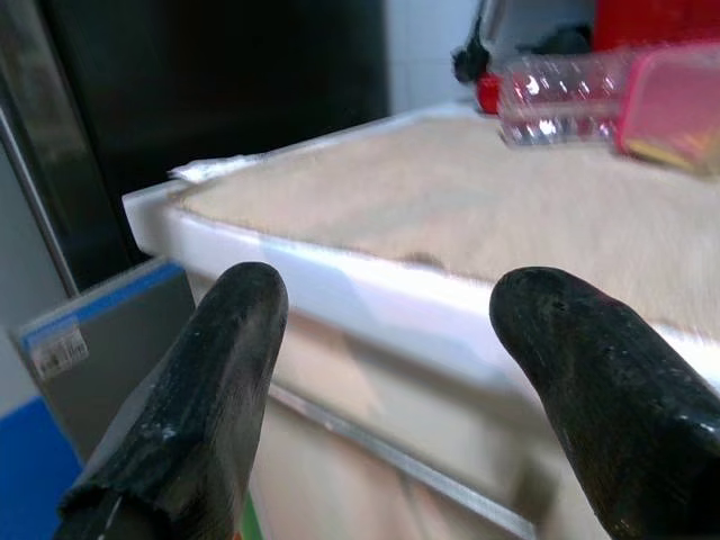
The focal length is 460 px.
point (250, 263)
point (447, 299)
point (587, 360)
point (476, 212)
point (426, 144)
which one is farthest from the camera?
point (426, 144)

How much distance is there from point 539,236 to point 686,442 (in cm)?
15.4

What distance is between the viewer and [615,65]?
29.8 cm

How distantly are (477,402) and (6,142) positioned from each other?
0.387 metres

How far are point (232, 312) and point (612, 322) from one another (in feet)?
0.200

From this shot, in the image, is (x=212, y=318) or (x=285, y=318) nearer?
(x=212, y=318)

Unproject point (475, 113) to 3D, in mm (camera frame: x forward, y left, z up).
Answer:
(513, -130, 172)

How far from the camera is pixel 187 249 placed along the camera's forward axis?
270 millimetres

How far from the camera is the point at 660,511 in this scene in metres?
0.059

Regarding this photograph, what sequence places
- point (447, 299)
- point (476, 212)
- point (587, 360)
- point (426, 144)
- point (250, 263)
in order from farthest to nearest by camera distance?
point (426, 144)
point (476, 212)
point (447, 299)
point (250, 263)
point (587, 360)

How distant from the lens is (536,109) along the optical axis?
1.092ft

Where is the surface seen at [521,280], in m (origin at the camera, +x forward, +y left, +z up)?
(0.095, -0.034, -0.003)

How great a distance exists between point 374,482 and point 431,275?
137mm

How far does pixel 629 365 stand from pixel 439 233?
15.0cm

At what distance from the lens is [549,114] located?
1.088 feet

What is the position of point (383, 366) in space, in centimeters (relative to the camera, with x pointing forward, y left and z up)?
(20.1, -1.0, -4.4)

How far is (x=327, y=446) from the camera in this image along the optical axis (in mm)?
261

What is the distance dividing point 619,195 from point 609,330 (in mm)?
202

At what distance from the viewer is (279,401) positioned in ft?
0.889

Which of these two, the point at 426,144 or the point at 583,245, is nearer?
the point at 583,245

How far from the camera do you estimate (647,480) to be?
0.060m

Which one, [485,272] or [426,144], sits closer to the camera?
[485,272]

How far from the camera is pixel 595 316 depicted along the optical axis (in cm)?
7.3
